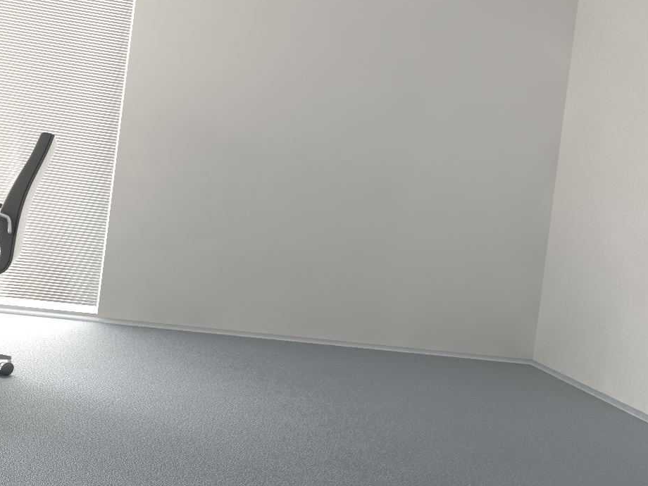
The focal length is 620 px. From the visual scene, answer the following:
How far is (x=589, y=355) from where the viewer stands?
391cm

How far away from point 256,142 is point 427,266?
1.48 meters

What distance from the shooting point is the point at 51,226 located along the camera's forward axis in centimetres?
417

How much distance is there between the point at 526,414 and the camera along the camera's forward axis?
10.3 ft

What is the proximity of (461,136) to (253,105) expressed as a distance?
1.49 metres

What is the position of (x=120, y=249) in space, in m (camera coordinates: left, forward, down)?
(1.36, 4.16, 0.04)

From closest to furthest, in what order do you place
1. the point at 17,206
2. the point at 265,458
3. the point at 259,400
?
1. the point at 265,458
2. the point at 17,206
3. the point at 259,400

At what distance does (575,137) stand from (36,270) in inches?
150

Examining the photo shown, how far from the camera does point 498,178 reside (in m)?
4.51

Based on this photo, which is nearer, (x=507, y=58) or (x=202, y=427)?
(x=202, y=427)

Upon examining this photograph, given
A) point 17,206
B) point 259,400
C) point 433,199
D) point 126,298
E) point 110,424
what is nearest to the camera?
point 110,424

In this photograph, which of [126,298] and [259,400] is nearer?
[259,400]

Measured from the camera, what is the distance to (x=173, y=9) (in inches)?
163

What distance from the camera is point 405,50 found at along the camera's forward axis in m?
4.38

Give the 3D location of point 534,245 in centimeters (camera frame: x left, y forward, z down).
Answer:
(-154, 457, 2)

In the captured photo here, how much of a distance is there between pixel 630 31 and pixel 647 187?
41.5 inches

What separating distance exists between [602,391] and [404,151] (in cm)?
200

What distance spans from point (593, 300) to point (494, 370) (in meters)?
0.78

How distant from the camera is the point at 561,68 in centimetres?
455

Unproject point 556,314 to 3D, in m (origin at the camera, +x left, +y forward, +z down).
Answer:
(-1.62, 4.36, 0.50)

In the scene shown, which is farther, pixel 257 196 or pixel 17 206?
pixel 257 196

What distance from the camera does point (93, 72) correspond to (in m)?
4.16

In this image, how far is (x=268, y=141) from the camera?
427cm
